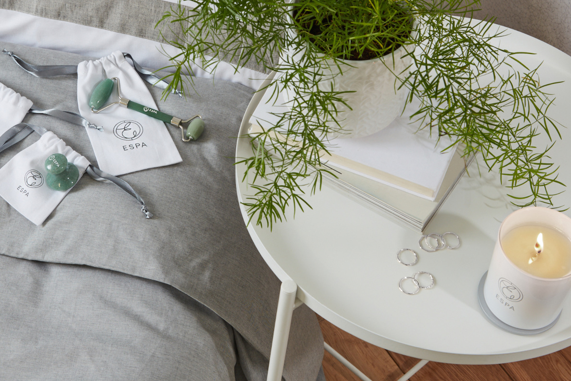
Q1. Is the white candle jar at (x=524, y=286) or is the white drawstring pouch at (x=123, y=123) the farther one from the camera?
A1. white drawstring pouch

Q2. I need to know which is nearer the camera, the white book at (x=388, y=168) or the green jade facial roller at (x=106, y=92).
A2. white book

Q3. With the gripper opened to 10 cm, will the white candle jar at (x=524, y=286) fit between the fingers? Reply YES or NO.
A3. YES

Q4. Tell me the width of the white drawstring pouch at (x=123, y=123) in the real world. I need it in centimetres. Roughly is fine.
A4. 8

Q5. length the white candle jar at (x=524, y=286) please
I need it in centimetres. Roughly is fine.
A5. 10

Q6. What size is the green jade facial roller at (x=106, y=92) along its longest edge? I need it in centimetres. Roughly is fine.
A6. 14

